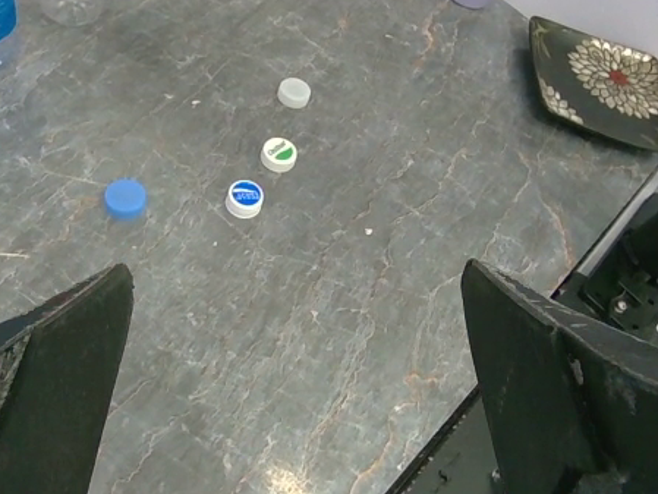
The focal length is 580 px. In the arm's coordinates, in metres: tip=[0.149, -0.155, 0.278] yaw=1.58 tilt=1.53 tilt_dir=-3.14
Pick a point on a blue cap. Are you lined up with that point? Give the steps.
Blue cap: at (126, 197)
Spot straight below the gripper: (199, 484)
Offset right in the picture ≈ -0.081 m
Offset up in the picture ≈ 0.203 m
Picture right, in the arm's axes = (cos(yaw), sin(yaw)) = (cos(1.58), sin(1.58)) = (-0.009, 1.000)
Picture up, in the arm's axes = (-sin(yaw), cos(yaw)) = (-1.000, -0.009)
Move = offset right × picture right + offset up × picture up = -0.081 × (-0.009, 1.000) + 0.203 × (-1.000, -0.009) = (-0.202, -0.083) m
Target = tip + move = (0.149, -0.155) + (-0.202, -0.083) = (-0.053, -0.238) m
Distance to move = √((-0.202)² + (-0.083)²) = 0.218 m
Lined up (within 0.02 m)? 0.218 ≥ 0.02, so no
